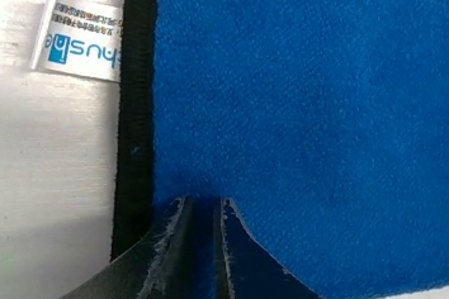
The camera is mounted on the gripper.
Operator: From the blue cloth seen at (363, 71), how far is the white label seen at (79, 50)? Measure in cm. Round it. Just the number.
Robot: 10
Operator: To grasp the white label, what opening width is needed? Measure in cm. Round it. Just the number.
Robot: 2
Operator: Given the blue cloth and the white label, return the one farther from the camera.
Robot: blue cloth
